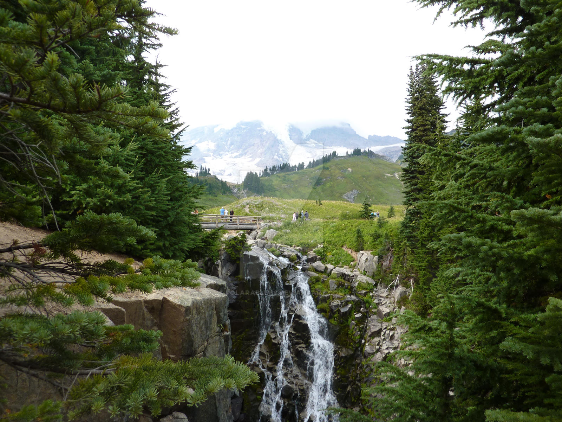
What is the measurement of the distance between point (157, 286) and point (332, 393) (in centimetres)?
1563

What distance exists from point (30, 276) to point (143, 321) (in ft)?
17.1

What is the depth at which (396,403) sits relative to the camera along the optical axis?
15.3 ft

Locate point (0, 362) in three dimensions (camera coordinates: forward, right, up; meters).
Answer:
(2.99, -3.08, -1.66)

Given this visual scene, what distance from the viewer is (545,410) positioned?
2.91 metres

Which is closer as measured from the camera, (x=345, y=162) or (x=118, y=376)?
(x=118, y=376)

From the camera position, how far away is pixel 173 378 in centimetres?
290

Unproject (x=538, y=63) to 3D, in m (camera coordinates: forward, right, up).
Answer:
(4.42, 4.18, 2.39)

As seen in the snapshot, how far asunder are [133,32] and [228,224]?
906 inches

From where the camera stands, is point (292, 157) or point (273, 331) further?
point (292, 157)

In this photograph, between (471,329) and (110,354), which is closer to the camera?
(110,354)

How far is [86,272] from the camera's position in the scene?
10.8 feet

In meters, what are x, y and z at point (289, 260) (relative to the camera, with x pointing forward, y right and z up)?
(21.05, 0.67, -3.79)

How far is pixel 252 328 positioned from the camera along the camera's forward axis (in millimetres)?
17281

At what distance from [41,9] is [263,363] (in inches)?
689

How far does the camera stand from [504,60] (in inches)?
179

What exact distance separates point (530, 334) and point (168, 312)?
8092 millimetres

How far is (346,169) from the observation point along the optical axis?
25562mm

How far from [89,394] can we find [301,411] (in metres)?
15.9

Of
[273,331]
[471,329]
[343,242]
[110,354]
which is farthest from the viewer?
[343,242]

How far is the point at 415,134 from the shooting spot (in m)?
18.1

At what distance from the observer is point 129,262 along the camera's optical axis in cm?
364

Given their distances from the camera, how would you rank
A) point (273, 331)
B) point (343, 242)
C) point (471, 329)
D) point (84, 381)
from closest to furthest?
point (84, 381), point (471, 329), point (273, 331), point (343, 242)
